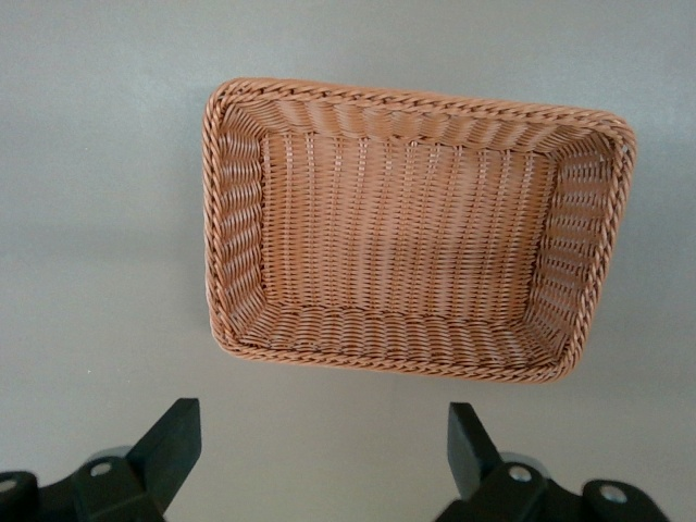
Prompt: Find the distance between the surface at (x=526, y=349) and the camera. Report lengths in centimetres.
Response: Approx. 41.5 centimetres

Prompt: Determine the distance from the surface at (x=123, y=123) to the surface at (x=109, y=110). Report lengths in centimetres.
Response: Approx. 1.6 centimetres

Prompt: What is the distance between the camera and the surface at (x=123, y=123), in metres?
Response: Approx. 0.390 metres

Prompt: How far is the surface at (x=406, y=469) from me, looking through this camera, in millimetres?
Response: Approx. 511 millimetres

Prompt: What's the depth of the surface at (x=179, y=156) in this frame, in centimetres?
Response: Approx. 39.8 centimetres

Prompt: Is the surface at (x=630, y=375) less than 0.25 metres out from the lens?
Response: No

